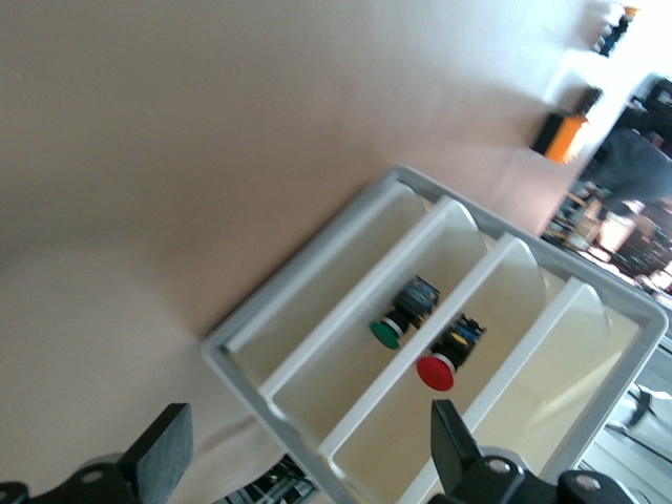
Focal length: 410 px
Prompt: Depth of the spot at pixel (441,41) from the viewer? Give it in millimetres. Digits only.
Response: 378

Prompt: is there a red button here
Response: Yes.

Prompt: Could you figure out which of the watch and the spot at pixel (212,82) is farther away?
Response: No watch in view.

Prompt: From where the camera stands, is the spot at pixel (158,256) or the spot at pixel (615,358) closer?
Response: spot at pixel (158,256)

